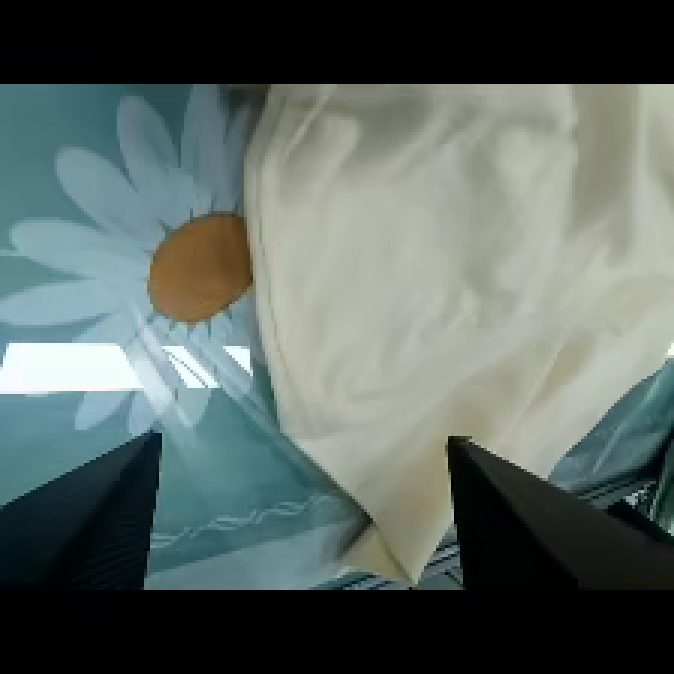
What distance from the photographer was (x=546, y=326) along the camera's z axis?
1.323 ft

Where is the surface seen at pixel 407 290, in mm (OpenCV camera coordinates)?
(39, -24, 301)

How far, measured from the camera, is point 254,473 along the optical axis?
11.63 inches

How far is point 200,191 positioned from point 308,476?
0.158 m

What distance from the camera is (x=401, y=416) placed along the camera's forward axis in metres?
0.347

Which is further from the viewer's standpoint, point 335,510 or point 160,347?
point 335,510

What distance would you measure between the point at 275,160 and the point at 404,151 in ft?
0.191

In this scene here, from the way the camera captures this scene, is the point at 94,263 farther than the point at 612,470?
No

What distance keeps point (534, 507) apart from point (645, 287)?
427 millimetres

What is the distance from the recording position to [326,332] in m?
0.279

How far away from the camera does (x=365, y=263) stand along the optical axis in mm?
274

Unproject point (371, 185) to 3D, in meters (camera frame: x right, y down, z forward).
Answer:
(0.020, -0.058, 0.255)

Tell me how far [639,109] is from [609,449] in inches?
13.89

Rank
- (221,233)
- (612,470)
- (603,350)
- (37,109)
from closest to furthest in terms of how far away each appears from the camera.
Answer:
(37,109), (221,233), (603,350), (612,470)

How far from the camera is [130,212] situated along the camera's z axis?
7.80 inches

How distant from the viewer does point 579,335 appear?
441 millimetres

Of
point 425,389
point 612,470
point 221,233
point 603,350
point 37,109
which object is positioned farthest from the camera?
point 612,470

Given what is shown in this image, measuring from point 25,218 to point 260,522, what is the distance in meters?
0.182

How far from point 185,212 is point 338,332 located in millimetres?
94

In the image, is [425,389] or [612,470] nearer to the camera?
[425,389]

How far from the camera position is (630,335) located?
19.50 inches

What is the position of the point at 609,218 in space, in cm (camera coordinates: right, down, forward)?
(15.6, -6.9, 38.1)

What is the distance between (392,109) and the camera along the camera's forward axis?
24.4cm
